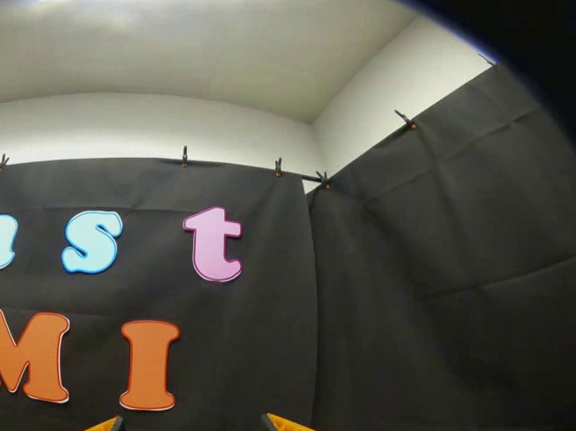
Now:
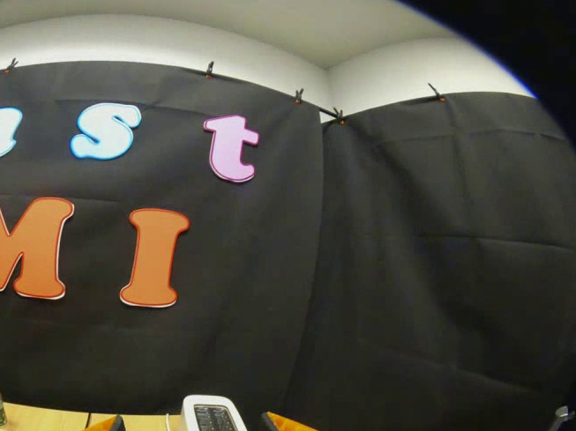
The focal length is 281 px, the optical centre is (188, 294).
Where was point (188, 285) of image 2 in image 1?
[185, 388]
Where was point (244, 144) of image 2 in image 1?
[227, 239]
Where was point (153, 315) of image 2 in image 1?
[153, 417]
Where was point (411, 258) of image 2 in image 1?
[414, 327]
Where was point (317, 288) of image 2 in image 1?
[325, 373]
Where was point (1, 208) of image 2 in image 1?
[6, 320]
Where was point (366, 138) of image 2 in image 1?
[352, 200]
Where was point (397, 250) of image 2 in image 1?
[398, 321]
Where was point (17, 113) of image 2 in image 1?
[12, 221]
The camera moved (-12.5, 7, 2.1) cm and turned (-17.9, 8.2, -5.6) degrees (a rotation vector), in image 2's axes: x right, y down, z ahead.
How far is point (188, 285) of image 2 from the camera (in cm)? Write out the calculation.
Match in image 1: (185, 388)
Lens distortion: too large to triangulate
Estimated depth ≈ 69.7 cm
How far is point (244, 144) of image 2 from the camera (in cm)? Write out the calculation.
Match in image 1: (227, 239)
Lens distortion: too large to triangulate
Estimated depth ≈ 68.5 cm
